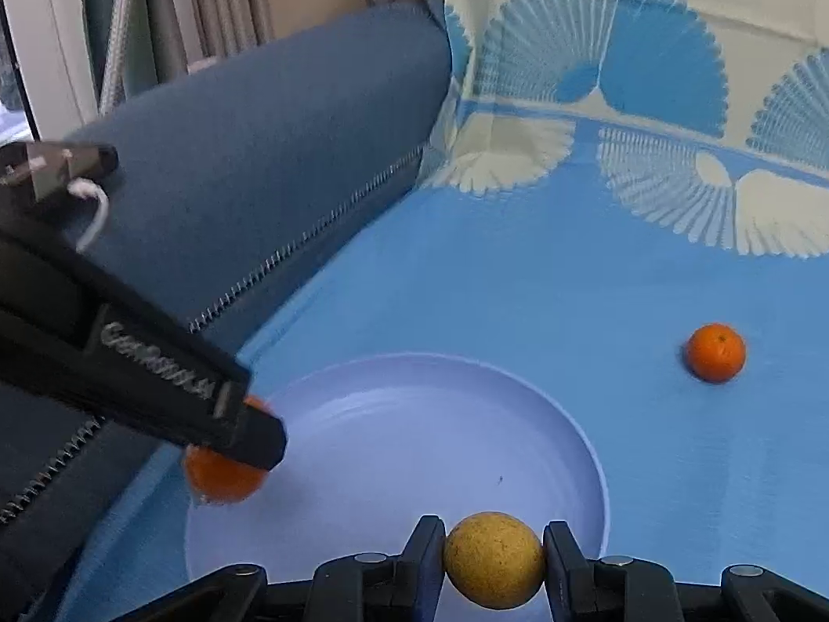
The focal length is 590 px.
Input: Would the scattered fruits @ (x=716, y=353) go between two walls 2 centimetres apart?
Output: no
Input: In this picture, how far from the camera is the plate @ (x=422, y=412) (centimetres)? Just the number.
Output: 33.0
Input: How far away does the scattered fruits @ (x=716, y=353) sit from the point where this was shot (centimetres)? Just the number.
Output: 35.1
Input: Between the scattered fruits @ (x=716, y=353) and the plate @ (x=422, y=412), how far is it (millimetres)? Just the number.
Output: 185
